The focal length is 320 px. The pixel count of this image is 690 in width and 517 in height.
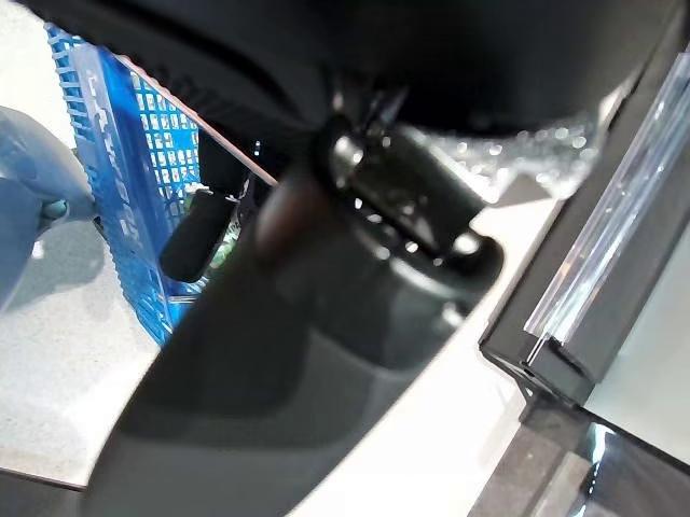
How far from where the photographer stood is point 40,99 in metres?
0.377

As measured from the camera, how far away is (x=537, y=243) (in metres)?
0.849

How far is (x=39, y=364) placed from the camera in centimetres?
43.5

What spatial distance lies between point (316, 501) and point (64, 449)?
1.610ft

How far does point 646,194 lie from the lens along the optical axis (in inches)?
28.06

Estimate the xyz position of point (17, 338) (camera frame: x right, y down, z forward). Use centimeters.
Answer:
(-44.6, 8.9, 41.9)

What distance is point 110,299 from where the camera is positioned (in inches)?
17.99

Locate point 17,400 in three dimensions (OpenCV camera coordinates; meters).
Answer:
(-0.463, 0.177, 0.431)

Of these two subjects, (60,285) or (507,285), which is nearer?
(60,285)

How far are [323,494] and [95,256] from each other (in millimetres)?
655

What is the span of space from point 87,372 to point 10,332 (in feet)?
0.352

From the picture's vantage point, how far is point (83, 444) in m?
0.479

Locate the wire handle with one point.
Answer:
[185, 112]

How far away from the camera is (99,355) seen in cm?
46.6

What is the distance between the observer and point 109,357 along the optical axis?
18.59 inches

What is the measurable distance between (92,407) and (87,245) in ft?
0.806
